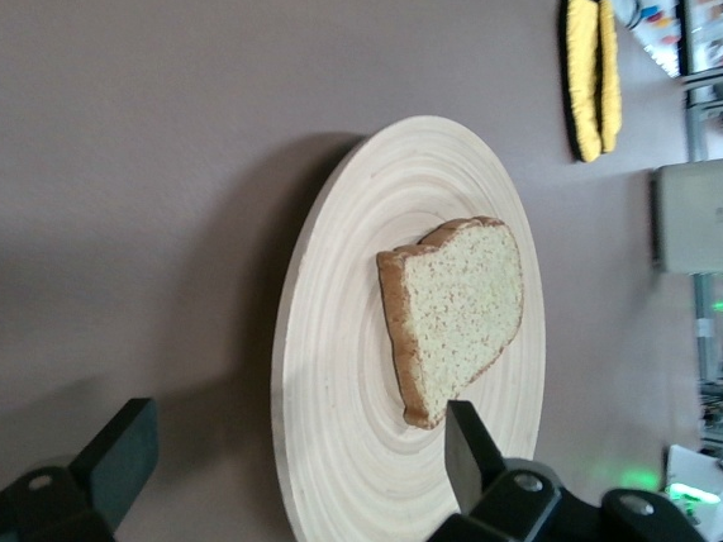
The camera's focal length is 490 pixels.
fingertips to the plate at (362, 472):
13.1 centimetres
